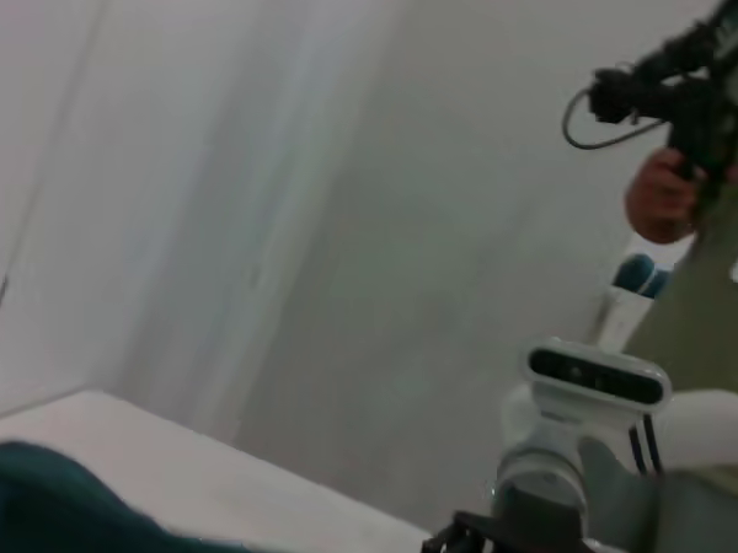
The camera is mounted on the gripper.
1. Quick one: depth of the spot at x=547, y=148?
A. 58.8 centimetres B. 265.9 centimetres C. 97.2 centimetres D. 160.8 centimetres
D
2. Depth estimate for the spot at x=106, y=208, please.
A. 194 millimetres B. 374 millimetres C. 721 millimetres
C
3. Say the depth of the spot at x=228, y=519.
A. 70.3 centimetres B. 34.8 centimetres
A
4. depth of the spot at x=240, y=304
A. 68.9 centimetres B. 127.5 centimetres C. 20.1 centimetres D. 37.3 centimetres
B
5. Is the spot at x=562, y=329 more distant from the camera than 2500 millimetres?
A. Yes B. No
B
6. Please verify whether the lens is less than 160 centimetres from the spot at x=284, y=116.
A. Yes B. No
A
